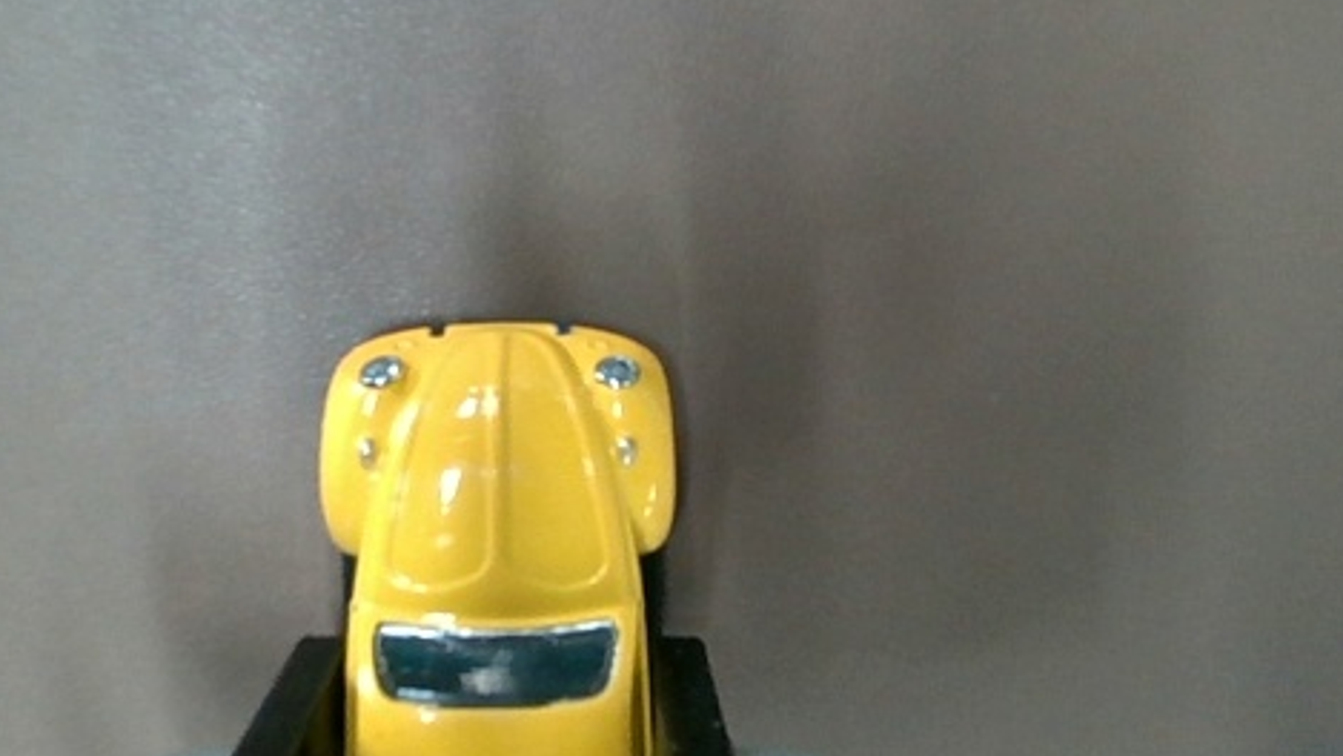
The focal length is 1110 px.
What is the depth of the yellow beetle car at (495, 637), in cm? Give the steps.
Physical size ≈ 3.6 cm
Endpoints: (347, 637), (645, 637)
Size in pixels = 645 - 347 = 298 px
Depth = focal length * physical size / size in pixels = 1110 * 3.6 / 298 = 13.4 cm
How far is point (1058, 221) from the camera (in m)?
0.157
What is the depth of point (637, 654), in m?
0.136
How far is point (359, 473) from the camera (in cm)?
14.1
